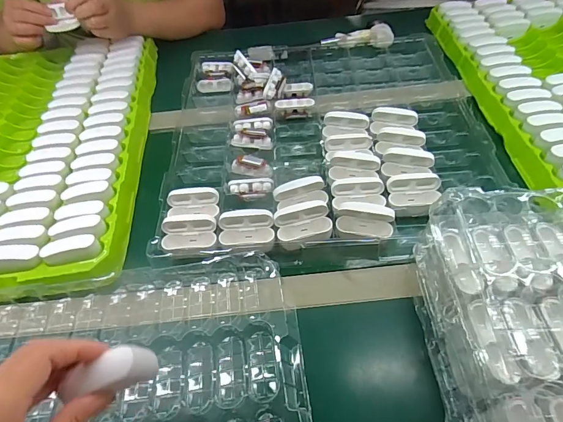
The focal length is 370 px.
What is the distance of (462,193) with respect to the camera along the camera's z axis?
12.84 inches

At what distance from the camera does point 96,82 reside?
2.165 feet

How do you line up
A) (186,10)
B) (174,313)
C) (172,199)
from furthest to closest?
1. (186,10)
2. (172,199)
3. (174,313)

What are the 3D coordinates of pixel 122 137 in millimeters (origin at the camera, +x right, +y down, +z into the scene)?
(-244, -112, 568)

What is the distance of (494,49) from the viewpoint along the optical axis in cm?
63.5

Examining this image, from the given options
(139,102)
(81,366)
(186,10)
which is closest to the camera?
(81,366)

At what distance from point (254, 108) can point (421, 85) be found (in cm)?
28.1

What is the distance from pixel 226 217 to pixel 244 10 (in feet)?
6.095

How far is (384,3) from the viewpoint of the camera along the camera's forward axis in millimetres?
929

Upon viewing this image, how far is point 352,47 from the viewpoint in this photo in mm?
706

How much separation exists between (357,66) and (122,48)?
459mm

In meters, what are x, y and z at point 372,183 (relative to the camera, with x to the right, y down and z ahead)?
(0.116, -0.035, 0.469)

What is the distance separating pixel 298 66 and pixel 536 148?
41.1 cm

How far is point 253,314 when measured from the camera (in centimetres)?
39.9

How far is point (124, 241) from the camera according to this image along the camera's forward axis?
0.472m

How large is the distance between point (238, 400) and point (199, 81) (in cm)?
53.2

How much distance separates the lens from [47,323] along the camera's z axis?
407 mm

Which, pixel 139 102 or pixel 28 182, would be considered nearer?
pixel 28 182

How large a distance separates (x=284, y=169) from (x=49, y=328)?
34.8cm

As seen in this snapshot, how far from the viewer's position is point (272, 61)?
68.5 cm

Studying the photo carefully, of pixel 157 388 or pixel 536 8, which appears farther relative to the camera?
pixel 536 8

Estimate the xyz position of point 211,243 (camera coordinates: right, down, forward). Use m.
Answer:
(-0.085, 0.039, 0.449)

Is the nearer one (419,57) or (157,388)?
(157,388)
